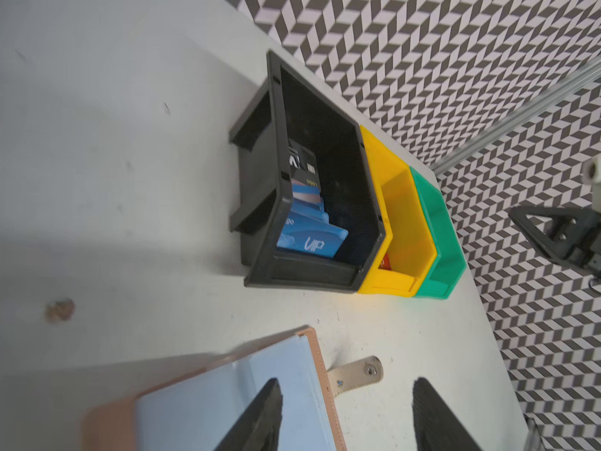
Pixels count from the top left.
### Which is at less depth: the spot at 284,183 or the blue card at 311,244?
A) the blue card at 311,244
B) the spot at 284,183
B

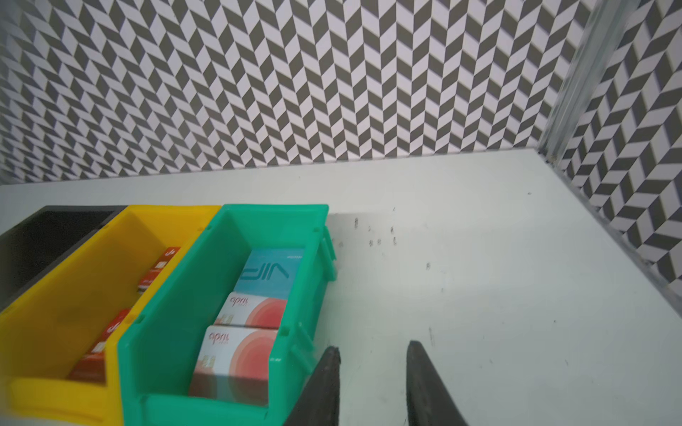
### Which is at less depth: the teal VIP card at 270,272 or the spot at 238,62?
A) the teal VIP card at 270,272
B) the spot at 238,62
A

